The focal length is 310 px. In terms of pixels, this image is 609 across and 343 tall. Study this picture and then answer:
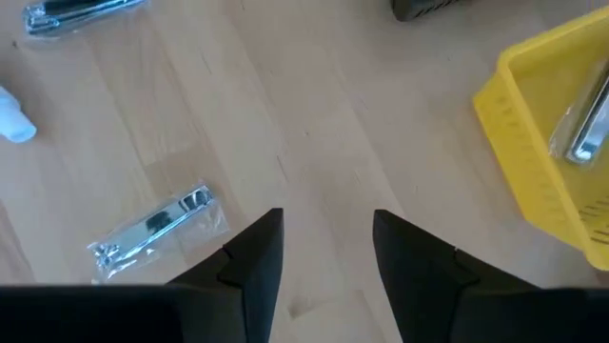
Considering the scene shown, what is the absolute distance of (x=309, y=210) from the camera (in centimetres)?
19.9

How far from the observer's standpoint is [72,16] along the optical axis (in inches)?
7.89

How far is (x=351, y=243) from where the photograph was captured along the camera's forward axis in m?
0.197

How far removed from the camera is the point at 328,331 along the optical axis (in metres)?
0.195

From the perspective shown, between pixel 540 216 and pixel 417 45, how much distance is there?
5.01 inches

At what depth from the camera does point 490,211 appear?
0.647 feet

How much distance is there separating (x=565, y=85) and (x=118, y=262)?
1.002 feet

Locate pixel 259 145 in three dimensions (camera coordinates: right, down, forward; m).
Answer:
(-0.029, -0.016, 0.202)

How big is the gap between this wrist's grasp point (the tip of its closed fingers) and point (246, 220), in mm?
102

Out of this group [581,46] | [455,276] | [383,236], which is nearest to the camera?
[455,276]

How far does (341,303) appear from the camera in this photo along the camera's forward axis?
7.70 inches

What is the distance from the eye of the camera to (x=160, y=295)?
0.034 metres

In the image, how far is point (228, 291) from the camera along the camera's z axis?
5.4cm

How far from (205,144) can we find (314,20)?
0.360 feet

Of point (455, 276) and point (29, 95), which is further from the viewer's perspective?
point (29, 95)

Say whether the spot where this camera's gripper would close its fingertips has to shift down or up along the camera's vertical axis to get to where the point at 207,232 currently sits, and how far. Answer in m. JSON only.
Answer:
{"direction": "down", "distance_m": 0.021}

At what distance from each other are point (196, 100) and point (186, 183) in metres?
0.055

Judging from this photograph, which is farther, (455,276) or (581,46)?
(581,46)

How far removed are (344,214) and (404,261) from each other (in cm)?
11.7

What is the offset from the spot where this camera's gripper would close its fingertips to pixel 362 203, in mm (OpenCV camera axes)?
(27, 3, 89)

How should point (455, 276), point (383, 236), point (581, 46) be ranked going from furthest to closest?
point (581, 46) > point (383, 236) > point (455, 276)

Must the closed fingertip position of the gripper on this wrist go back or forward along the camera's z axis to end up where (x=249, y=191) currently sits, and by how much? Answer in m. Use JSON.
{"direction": "forward", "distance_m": 0.091}

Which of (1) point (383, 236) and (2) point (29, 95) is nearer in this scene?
(1) point (383, 236)

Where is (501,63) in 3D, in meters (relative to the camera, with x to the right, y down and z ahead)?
(0.095, -0.051, 0.145)

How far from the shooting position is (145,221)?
0.630 ft

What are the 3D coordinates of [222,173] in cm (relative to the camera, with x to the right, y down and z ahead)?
(-5.3, 0.2, 20.1)
